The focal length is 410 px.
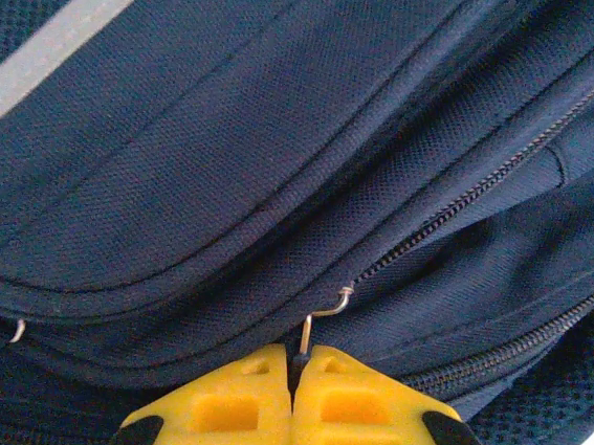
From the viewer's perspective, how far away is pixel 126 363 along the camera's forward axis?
0.089m

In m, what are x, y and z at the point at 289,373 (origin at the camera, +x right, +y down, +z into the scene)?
(-0.001, 0.029, 0.080)

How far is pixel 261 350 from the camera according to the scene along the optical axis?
8.9 centimetres

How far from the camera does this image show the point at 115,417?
3.79 inches

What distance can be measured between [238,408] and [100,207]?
0.047 m

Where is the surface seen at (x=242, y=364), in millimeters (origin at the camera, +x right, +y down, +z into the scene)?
(-11, 28, 82)

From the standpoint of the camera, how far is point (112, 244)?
0.271 feet

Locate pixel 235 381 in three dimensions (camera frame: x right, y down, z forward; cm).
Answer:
(-1.1, 2.9, 7.5)

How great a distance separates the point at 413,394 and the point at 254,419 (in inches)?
1.08

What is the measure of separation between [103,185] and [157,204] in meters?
0.011

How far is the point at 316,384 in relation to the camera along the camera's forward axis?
0.073 meters

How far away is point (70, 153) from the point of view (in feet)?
0.264

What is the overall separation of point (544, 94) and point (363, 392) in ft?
0.224

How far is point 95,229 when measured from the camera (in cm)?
8.2

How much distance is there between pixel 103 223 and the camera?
0.082 meters

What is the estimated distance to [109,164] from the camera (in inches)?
3.21

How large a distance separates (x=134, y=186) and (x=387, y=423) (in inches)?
2.49

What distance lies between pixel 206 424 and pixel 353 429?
0.025 metres
